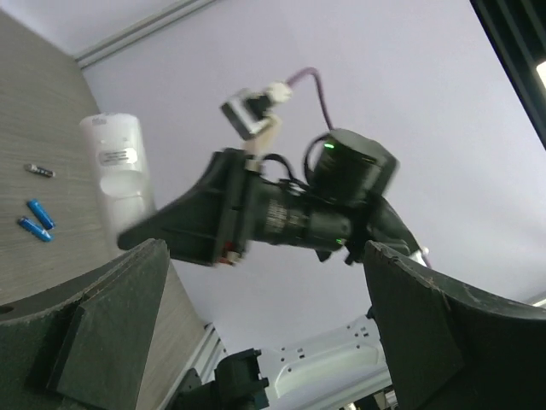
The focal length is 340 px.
(1) how far till the fingertips are even with the blue battery at [35, 205]
Solution: 7.5 in
(2) how much do we shift the wrist sideways to center the fingers on the blue battery at [35, 205]
Solution: 11.7 in to the left
